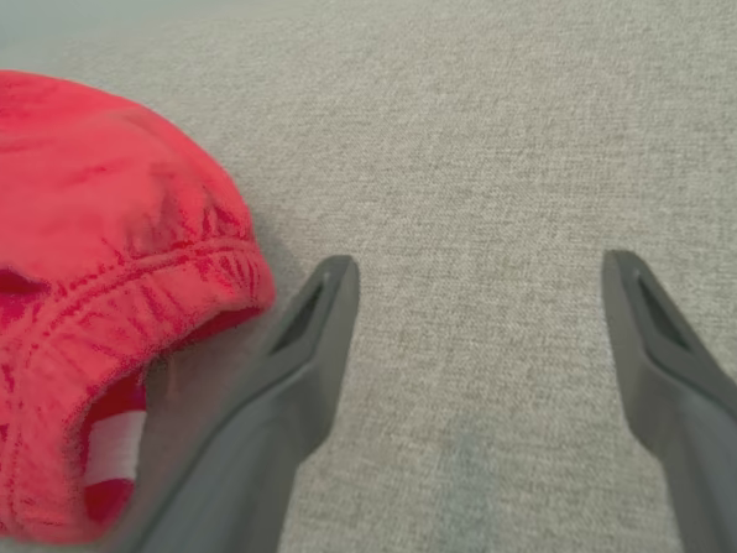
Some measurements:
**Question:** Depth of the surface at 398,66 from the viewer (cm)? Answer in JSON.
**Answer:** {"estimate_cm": 24.7}

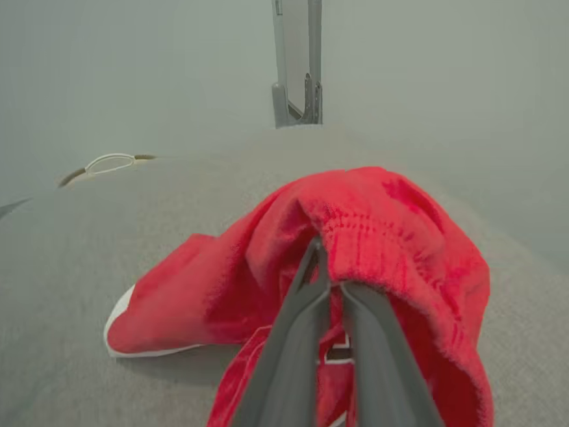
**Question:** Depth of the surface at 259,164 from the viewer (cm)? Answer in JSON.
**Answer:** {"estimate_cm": 40.9}

